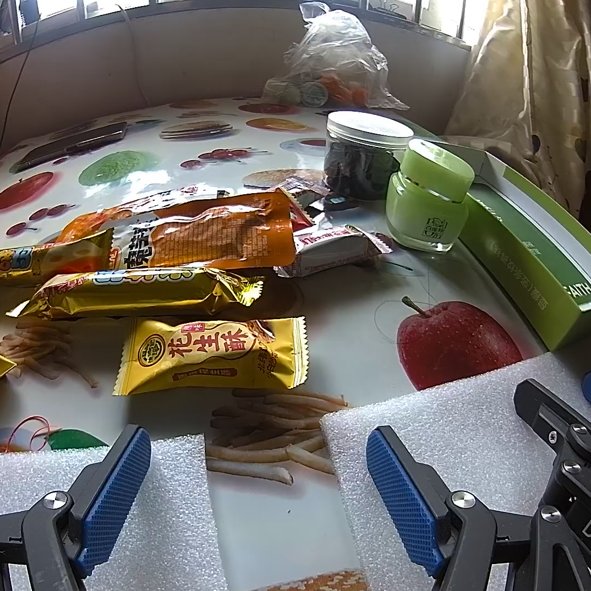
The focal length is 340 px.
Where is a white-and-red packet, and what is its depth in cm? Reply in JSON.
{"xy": [335, 249], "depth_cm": 17.7}
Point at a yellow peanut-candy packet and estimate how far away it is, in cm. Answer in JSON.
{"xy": [212, 356], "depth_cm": 13.1}
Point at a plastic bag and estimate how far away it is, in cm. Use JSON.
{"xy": [330, 61], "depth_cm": 40.1}
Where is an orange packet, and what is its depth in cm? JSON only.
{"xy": [214, 232], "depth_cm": 17.4}
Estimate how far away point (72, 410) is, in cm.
13.4
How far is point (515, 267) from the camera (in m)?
0.163
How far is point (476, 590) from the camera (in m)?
0.040
